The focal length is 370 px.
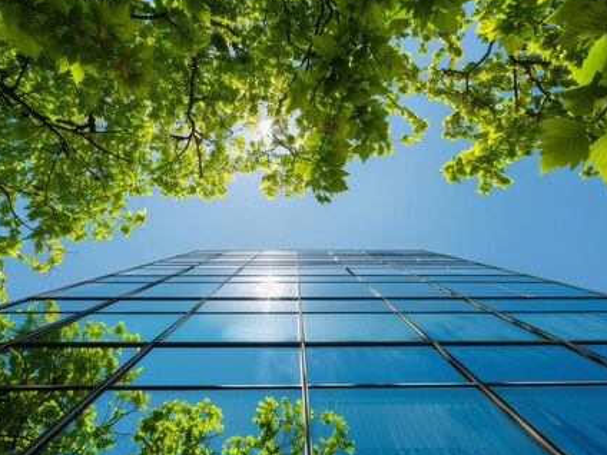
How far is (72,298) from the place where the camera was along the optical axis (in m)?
7.27

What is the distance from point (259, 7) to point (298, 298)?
5.68 m

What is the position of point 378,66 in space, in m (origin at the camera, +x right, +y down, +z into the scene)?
(0.41, -0.90, 2.12)

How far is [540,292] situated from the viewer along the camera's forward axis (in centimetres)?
893

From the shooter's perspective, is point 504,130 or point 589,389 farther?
point 504,130

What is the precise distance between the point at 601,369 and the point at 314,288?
5.36 meters

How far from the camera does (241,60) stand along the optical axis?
7.65 meters

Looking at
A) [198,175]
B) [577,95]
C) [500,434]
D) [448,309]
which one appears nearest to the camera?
[577,95]

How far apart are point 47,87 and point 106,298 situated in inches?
165

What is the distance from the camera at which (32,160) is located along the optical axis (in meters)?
8.62

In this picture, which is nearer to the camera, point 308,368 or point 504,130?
point 308,368

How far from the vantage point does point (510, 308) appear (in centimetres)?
754

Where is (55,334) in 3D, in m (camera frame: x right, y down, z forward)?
(-3.70, 1.59, 5.27)

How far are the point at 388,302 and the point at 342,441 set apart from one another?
4500 mm

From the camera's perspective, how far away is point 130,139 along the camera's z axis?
8780 millimetres

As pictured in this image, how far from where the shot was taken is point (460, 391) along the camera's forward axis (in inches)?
168

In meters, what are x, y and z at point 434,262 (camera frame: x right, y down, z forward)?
(4.75, 1.30, 13.96)

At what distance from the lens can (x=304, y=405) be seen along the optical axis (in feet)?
12.8

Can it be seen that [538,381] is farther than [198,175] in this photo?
No

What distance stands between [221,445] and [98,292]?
19.1ft

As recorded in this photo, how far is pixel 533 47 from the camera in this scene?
862cm

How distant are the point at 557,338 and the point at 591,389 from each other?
150 centimetres

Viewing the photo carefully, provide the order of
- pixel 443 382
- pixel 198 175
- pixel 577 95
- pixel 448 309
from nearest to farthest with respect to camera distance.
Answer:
pixel 577 95 < pixel 443 382 < pixel 448 309 < pixel 198 175
